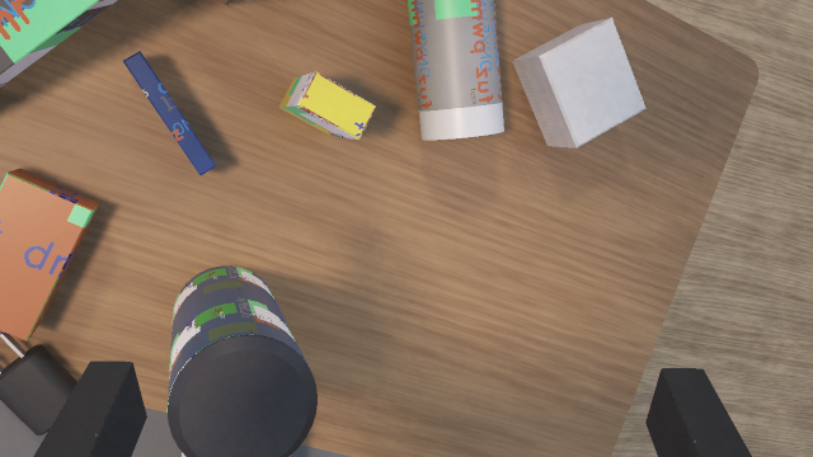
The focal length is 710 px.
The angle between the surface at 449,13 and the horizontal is 25°.
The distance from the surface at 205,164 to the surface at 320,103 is 6.5 centimetres.
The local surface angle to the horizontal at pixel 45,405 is 0°.
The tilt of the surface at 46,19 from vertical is 61°.
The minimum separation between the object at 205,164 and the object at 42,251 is 4.8 centimetres.
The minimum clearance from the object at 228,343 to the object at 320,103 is 8.3 centimetres.
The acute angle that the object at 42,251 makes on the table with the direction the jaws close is 63°.
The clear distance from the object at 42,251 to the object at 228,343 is 5.3 centimetres.
